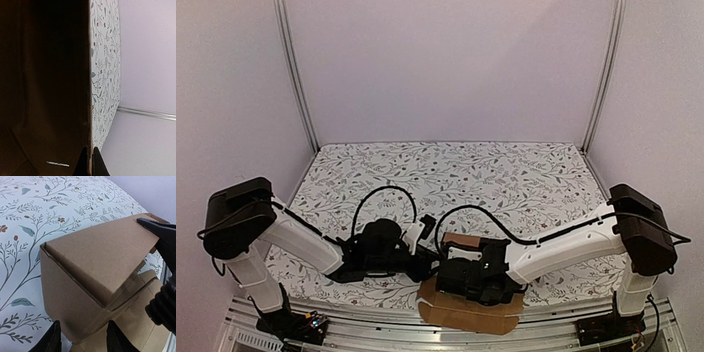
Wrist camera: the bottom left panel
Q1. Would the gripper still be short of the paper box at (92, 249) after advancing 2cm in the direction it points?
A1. No

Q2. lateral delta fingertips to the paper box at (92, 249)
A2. 0.5cm to the right

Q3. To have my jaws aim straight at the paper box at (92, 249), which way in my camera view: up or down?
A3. Up

